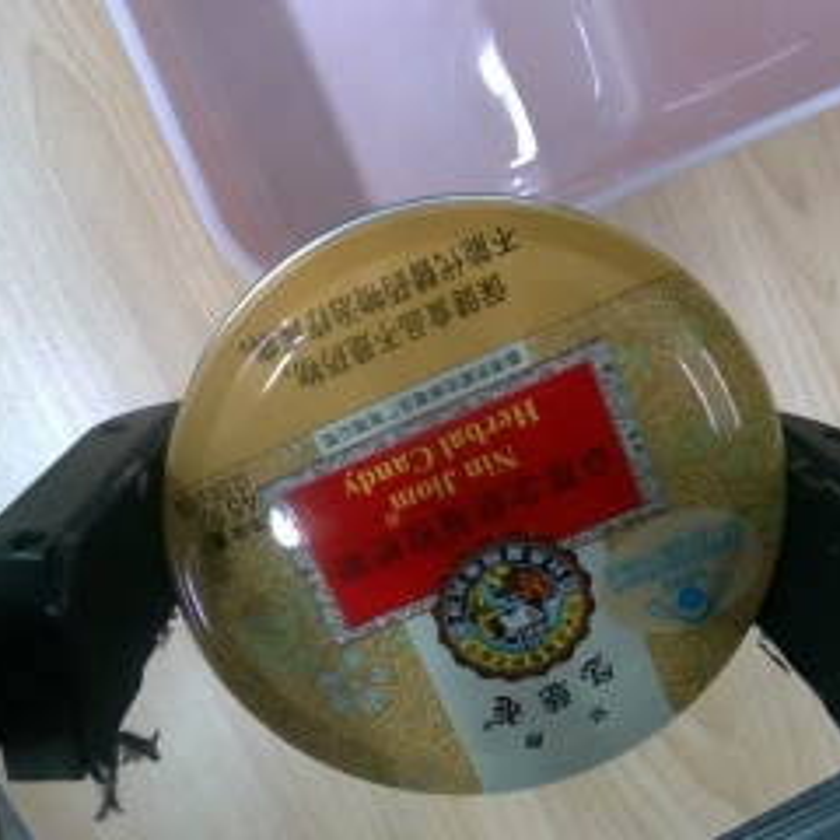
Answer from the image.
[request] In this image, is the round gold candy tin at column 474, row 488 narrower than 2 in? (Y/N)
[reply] N.
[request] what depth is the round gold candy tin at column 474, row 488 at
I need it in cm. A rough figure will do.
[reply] I'd estimate 8 cm.
